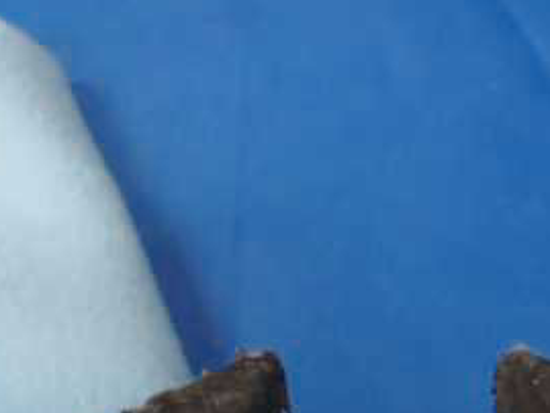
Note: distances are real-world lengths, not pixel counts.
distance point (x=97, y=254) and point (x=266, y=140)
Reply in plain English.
distance from point (x=97, y=254) to point (x=266, y=140) is roughly 66 millimetres
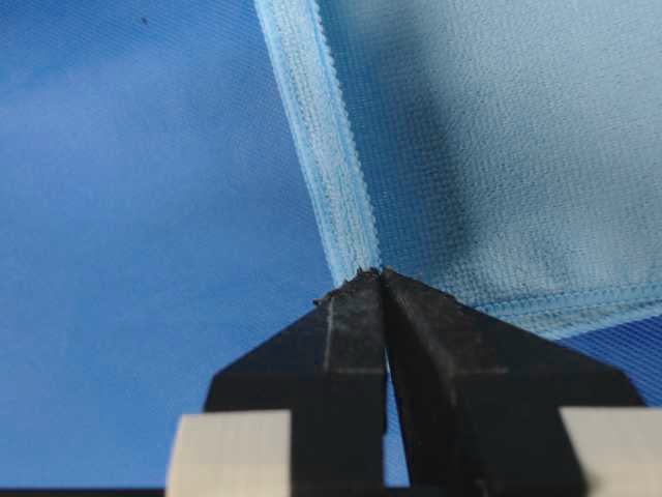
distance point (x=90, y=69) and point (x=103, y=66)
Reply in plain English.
distance from point (x=90, y=69) to point (x=103, y=66) is roughly 5 millimetres
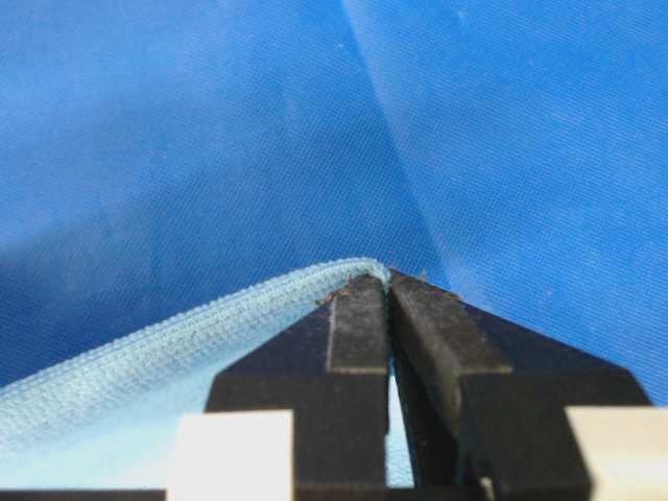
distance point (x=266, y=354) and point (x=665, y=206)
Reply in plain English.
distance from point (x=266, y=354) to point (x=665, y=206) is roughly 177 millimetres
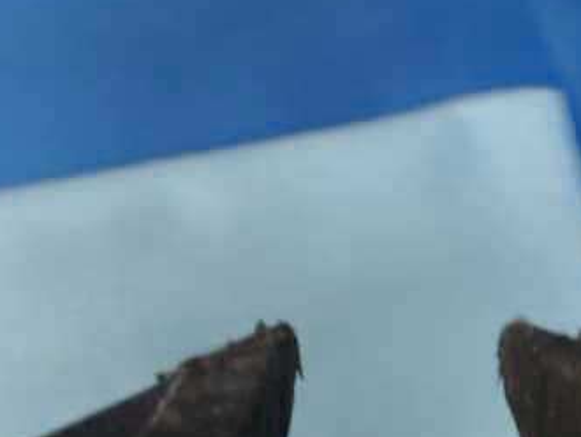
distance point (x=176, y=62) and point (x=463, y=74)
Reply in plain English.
distance from point (x=176, y=62) to point (x=463, y=74) is roughly 88 millimetres
